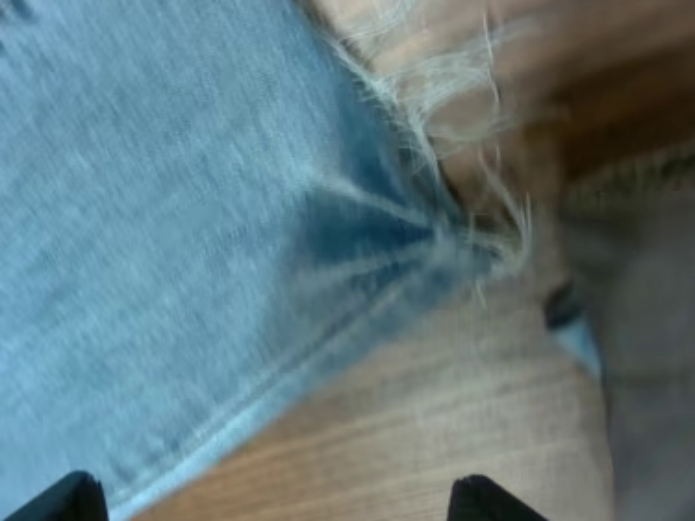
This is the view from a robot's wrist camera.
How far does the camera sit from the spot at (568, 267) (inches)?
Roughly 5.6 in.
How much is the distance from the spot at (277, 97) to the spot at (597, 19) (inches)?
Roughly 2.6 in.
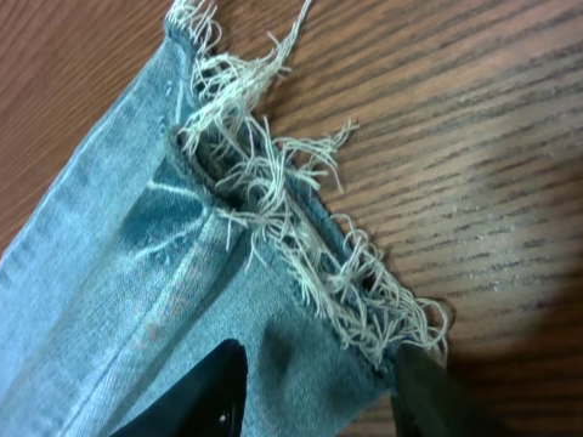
How far does the camera sit from the spot at (137, 46) (inches)?
Roughly 5.8 in.
How much is the distance from the spot at (137, 46) to the spot at (373, 143) (inches)?
Roughly 4.0 in.
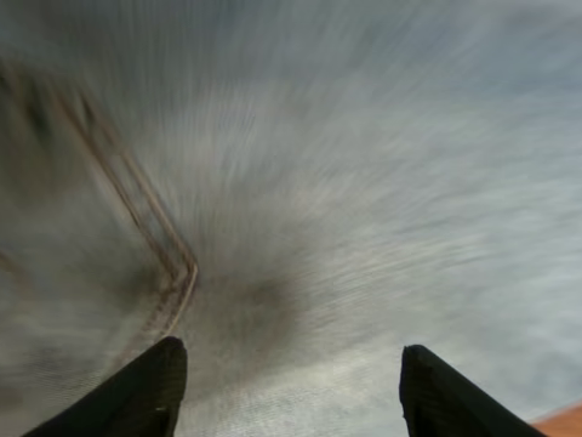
How far does the camera sit from the spot at (233, 111) (inches)?
Roughly 5.3 in.
How much is the distance from the spot at (15, 261) to the spot at (523, 74) (inches)?
Roughly 8.0 in.
